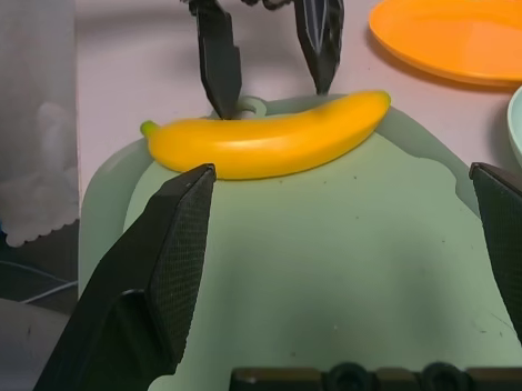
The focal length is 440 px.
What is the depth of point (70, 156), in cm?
97.0
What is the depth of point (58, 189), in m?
1.005
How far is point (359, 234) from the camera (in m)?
0.220
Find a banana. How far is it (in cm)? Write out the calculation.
Location: (287, 144)
Edges: (153, 157), (376, 126)
Apparent span = √((376 - 153)² + (157 - 126)²) = 225 px
Real span ≈ 13.4 cm
Distance from the camera = focal length × real span / apparent span = 440 × 13.4 / 225 = 26.2 cm
